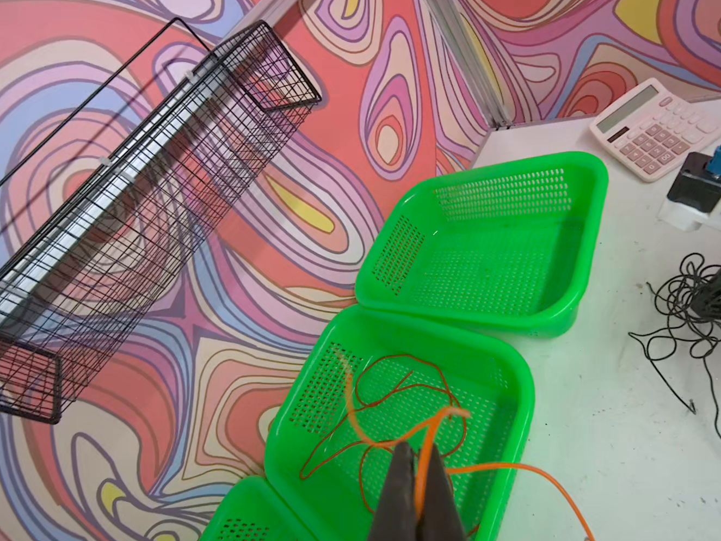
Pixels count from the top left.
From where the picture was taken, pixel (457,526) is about 6.4 cm away.
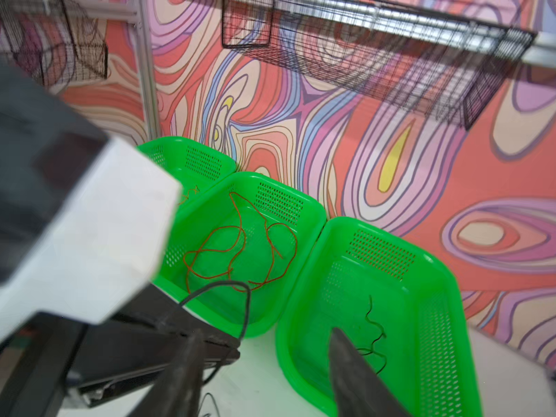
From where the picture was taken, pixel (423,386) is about 39.0 cm away.
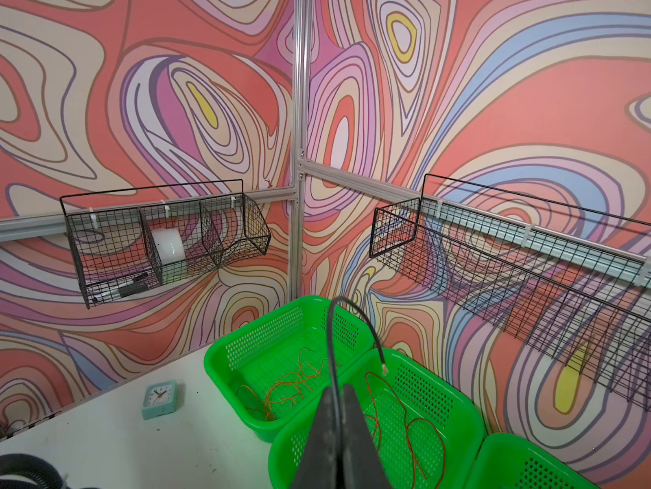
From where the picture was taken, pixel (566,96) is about 39.2 cm away.
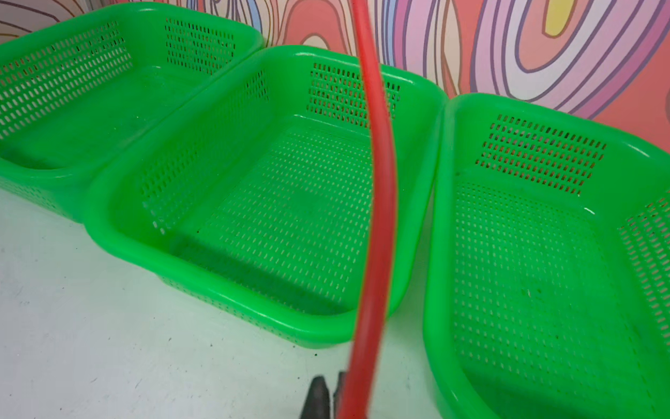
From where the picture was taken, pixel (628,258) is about 40.8 cm away.
